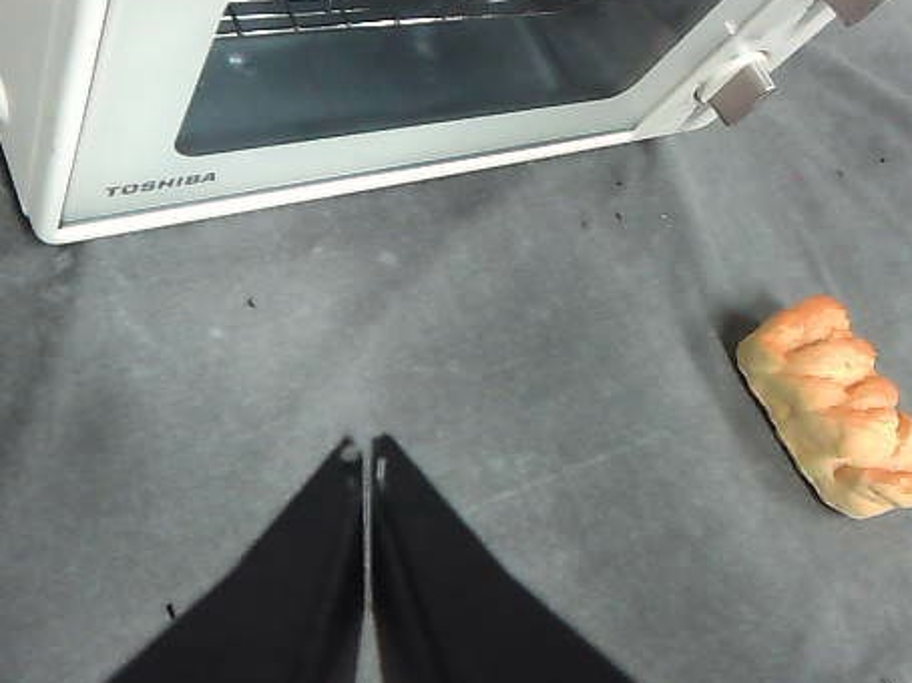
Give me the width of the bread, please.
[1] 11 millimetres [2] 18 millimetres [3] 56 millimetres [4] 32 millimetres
[3]
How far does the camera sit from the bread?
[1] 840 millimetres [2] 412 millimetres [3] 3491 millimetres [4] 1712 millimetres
[2]
